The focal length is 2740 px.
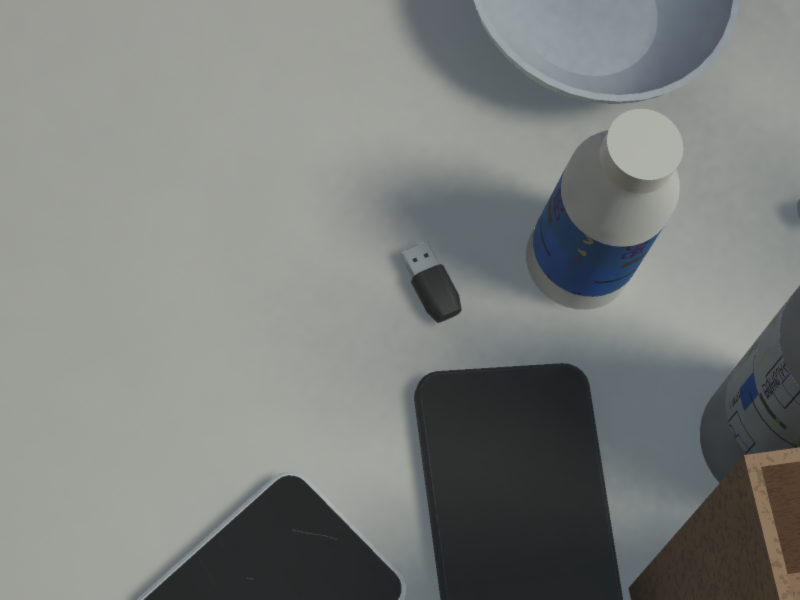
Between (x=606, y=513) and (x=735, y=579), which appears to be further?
(x=606, y=513)

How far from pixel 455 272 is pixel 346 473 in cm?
10.1

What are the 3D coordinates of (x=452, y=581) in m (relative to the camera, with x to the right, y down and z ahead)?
(0.021, 0.111, 1.084)

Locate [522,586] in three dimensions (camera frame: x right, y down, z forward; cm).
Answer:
(4.9, 11.4, 108.8)

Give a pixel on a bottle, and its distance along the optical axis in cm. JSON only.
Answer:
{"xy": [606, 211], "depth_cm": 106.5}

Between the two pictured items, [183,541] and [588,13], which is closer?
[183,541]

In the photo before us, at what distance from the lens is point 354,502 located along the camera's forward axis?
1.098m

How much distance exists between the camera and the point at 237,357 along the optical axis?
3.652ft

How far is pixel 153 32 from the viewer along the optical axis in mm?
1161

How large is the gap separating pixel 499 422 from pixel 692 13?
21.0cm

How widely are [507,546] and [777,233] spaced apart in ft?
0.629

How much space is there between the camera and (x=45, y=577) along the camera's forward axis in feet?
3.500

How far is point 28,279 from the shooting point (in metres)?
1.111

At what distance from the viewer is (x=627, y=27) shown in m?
1.194

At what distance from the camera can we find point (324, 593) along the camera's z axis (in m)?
1.074

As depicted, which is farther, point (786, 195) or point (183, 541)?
point (786, 195)

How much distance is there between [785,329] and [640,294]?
0.457 ft

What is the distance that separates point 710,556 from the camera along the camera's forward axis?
39.25 inches
